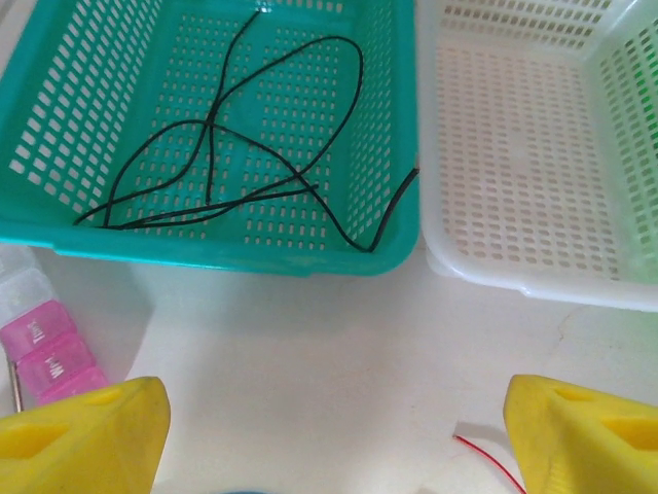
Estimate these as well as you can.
Suppose two copies of the white basket at (538, 92) slid sideways at the same speed in opposite directions. Which way, right or left, is the one that exits the photo last going?
left

To centre the white basket at (538, 92), which direction would be productive to pan, left or right?
right

